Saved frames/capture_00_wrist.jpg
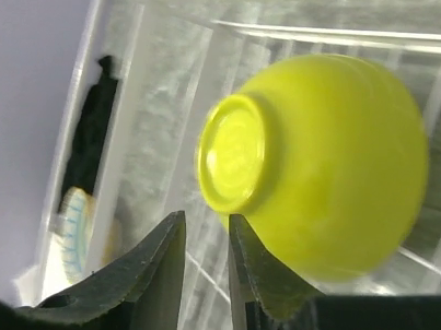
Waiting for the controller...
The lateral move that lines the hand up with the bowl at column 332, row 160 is 4.6 centimeters to the right.
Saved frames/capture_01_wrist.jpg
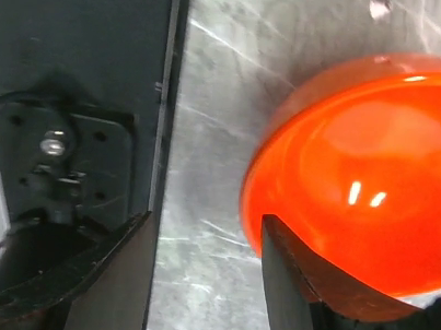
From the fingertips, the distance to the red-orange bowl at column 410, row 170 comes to 10.1 centimeters.
